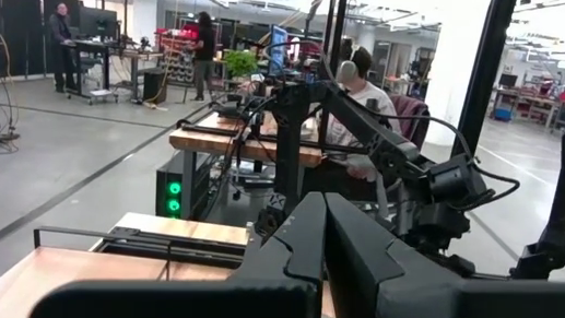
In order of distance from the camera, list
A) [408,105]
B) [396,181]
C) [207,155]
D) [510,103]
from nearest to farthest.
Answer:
[396,181], [408,105], [207,155], [510,103]

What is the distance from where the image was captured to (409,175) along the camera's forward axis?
0.583 metres

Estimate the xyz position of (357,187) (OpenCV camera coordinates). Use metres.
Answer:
(0.462, 0.173, 2.154)

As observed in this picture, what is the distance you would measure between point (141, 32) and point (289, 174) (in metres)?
5.805

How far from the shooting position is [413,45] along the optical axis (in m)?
5.138

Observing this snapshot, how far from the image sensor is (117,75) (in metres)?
5.811

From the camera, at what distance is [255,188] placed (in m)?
2.938

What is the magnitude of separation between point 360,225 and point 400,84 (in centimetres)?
543.2

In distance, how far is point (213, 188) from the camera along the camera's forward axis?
9.056ft

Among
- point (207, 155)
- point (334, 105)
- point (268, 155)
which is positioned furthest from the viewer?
point (207, 155)

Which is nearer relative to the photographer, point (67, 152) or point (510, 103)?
point (67, 152)

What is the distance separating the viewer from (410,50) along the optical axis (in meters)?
5.169

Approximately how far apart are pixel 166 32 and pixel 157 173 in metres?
3.891

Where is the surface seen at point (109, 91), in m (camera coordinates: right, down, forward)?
(-2.733, -1.077, 5.677)

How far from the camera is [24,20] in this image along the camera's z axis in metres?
4.840

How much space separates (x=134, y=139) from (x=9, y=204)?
1825 mm

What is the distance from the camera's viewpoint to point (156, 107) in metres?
5.701

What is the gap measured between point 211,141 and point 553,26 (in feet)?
18.132

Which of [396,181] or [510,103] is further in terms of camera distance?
[510,103]

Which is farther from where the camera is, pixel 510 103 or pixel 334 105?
pixel 510 103

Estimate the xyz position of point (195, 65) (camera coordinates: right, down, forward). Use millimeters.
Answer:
(-1356, -1465, 5528)

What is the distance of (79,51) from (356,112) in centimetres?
582.1

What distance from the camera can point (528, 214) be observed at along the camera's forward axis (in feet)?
11.701
